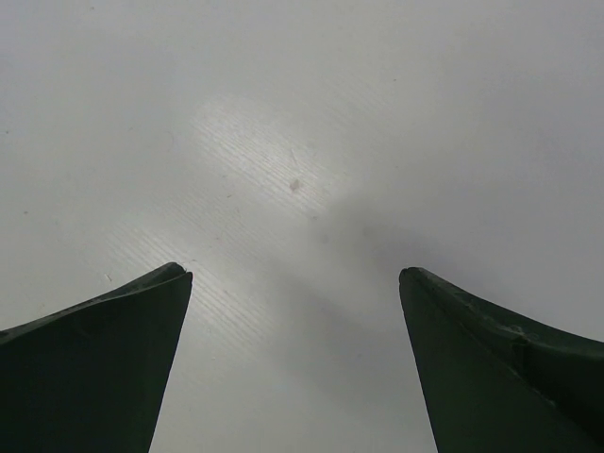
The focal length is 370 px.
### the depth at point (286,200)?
28.0 centimetres

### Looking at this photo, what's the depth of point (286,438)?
29.5 centimetres

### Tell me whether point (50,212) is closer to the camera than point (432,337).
no

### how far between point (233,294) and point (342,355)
9.6 centimetres

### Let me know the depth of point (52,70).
28.9 centimetres

